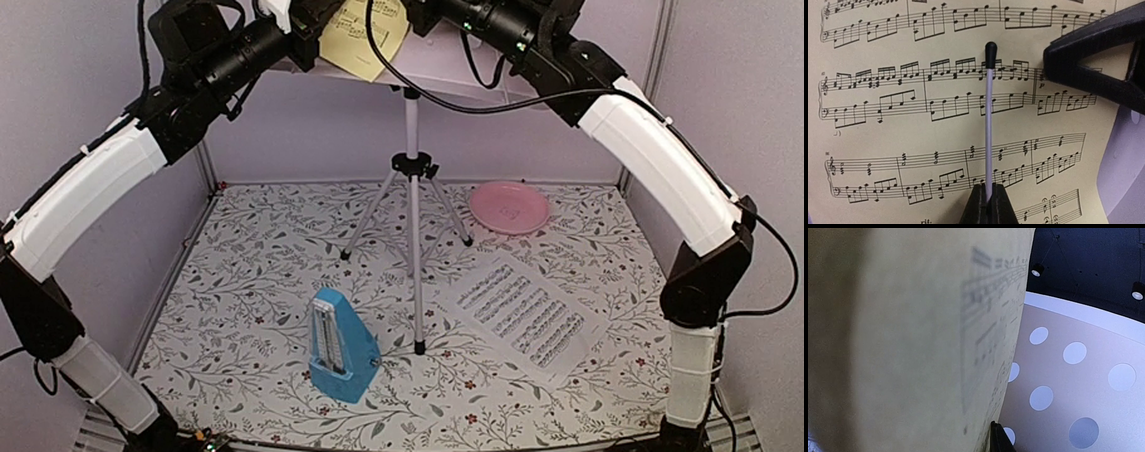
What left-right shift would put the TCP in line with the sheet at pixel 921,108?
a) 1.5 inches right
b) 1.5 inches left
b
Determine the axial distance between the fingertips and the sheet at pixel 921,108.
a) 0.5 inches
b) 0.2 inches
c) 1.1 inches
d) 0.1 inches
c
